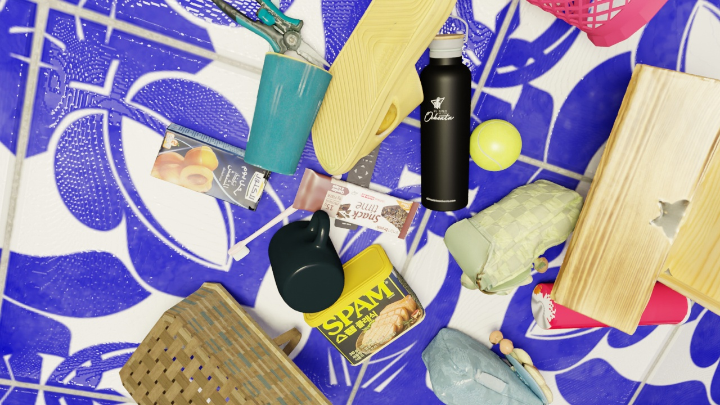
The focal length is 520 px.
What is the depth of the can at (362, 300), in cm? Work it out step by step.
Endpoints: (313, 328), (396, 269)
Physical size ≈ 13.9 cm
Apparent size = √((396 - 313)² + (328 - 269)²) = 102 px
Depth = focal length · physical size / apparent size = 520 · 13.9 / 102 = 70.9 cm
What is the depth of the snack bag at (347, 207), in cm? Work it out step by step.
Endpoints: (298, 186), (411, 222)
Physical size ≈ 15.2 cm
Apparent size = √((411 - 298)² + (222 - 186)²) = 119 px
Depth = focal length · physical size / apparent size = 520 · 15.2 / 119 = 66.4 cm
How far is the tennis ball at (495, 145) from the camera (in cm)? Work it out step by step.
Endpoints: (469, 145), (522, 145)
Physical size ≈ 6.6 cm
Apparent size = 522 - 469 = 53 px
Depth = focal length · physical size / apparent size = 520 · 6.6 / 53 = 64.8 cm
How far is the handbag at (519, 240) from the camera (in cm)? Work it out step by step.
Endpoints: (460, 268), (582, 198)
Physical size ≈ 18.8 cm
Apparent size = √((582 - 460)² + (268 - 198)²) = 141 px
Depth = focal length · physical size / apparent size = 520 · 18.8 / 141 = 69.3 cm
